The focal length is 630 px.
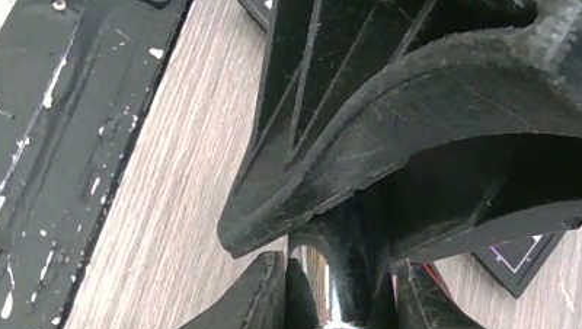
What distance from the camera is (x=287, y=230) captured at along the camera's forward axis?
0.149 m

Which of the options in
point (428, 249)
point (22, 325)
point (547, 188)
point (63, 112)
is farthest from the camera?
point (63, 112)

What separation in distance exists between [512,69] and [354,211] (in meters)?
0.074

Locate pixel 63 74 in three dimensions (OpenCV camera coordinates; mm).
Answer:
(-152, -60, 444)

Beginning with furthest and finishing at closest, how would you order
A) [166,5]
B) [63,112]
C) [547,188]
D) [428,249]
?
[166,5] → [63,112] → [428,249] → [547,188]

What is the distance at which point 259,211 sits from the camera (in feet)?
0.491

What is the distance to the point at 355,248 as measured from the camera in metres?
0.137

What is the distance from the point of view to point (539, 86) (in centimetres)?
7.1

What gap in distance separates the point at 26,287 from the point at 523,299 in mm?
371

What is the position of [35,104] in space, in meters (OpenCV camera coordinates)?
(-0.166, -0.039, 0.433)

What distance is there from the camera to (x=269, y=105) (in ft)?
0.521

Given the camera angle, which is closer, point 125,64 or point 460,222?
point 460,222

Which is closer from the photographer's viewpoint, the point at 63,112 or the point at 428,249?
the point at 428,249

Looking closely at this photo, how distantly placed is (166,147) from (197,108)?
38 millimetres

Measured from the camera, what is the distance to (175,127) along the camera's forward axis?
0.458 meters

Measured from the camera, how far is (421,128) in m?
0.104

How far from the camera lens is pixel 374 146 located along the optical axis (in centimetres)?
11.4

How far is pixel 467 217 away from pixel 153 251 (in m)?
0.327

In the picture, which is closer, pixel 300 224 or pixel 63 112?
pixel 300 224

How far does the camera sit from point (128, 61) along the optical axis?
1.514 ft

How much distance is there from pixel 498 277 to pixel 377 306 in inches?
15.07

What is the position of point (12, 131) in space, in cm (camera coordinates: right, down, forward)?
(-17.7, -2.0, 42.5)
